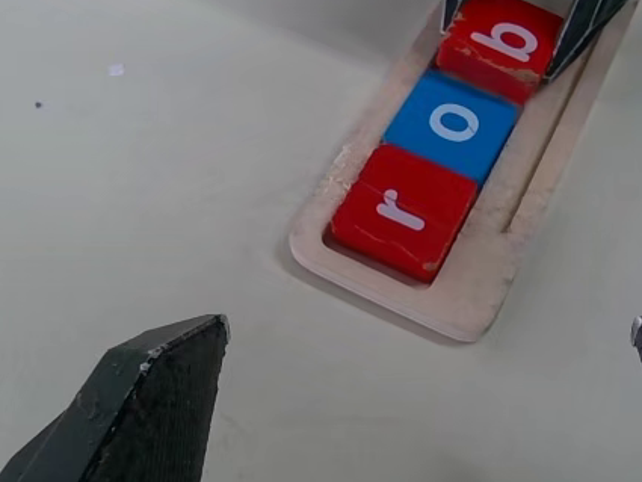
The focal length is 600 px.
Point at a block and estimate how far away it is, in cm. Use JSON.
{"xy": [449, 124], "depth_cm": 17.3}
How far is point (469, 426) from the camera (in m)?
0.148
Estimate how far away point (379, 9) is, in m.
0.205
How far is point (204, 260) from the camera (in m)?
0.164
